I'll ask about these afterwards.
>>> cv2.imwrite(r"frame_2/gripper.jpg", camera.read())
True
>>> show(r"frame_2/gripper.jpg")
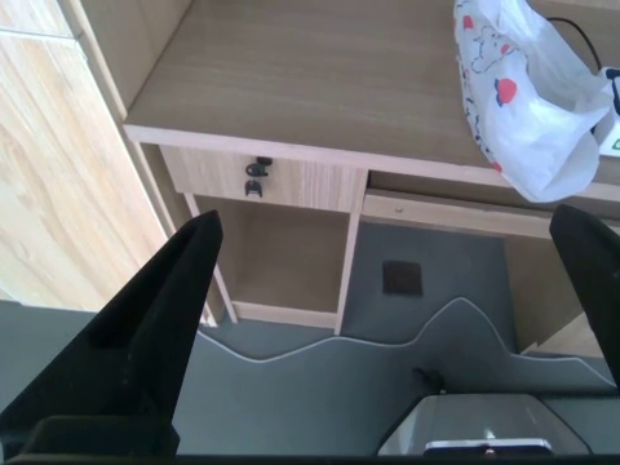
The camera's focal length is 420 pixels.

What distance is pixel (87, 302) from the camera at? 97.7 centimetres.
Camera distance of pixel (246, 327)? 109.0 centimetres.
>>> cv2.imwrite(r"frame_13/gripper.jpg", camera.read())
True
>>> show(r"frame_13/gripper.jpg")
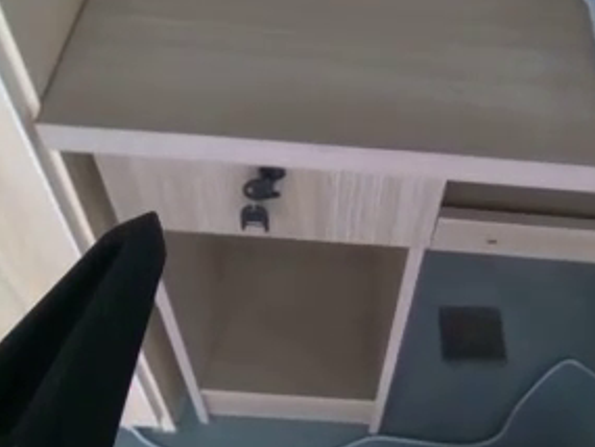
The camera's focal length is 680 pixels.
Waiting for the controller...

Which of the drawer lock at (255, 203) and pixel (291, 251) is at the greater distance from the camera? Pixel (291, 251).
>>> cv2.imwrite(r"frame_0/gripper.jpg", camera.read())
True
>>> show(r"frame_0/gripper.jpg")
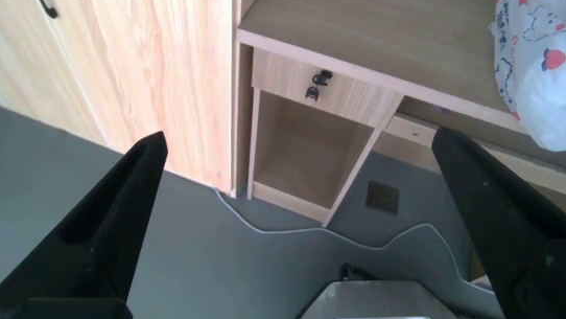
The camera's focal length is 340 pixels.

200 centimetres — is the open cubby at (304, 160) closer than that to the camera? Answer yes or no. Yes.
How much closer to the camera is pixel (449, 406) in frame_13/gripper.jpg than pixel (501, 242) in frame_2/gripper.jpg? 16.5 centimetres.
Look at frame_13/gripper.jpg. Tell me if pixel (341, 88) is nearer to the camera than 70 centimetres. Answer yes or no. Yes.
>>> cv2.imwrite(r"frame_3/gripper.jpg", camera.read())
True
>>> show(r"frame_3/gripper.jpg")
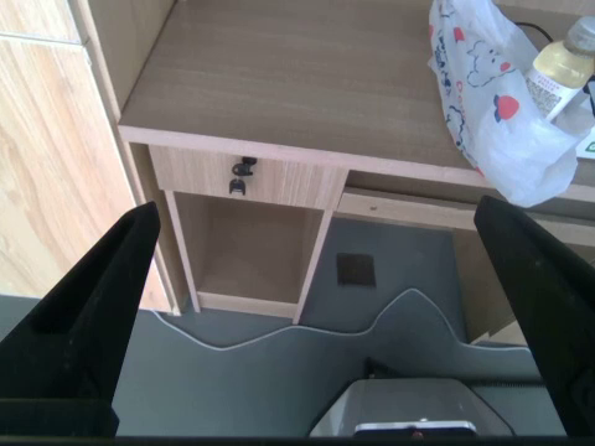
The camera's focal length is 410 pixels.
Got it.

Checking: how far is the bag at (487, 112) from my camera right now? 45.9 centimetres.
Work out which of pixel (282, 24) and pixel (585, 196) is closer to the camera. Pixel (585, 196).
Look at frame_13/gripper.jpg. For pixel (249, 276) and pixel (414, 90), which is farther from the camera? Pixel (249, 276).
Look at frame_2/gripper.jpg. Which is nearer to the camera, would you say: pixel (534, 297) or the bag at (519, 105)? The bag at (519, 105).
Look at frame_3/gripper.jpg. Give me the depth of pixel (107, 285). 9.1 centimetres.
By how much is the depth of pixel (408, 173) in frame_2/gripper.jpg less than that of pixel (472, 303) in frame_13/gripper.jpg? 64.0 centimetres.
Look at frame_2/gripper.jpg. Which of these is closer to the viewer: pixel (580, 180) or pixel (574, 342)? Pixel (580, 180).
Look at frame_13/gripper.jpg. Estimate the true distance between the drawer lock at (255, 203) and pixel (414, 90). 15.6 centimetres.
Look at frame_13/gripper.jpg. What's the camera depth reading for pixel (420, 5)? 60.2 centimetres.
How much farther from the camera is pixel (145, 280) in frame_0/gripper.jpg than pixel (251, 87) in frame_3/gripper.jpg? 39.9 centimetres.
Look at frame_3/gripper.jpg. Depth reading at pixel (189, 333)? 103.2 centimetres.
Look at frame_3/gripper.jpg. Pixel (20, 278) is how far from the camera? 85.7 centimetres.
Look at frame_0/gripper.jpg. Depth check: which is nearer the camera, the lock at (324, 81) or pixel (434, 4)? The lock at (324, 81).
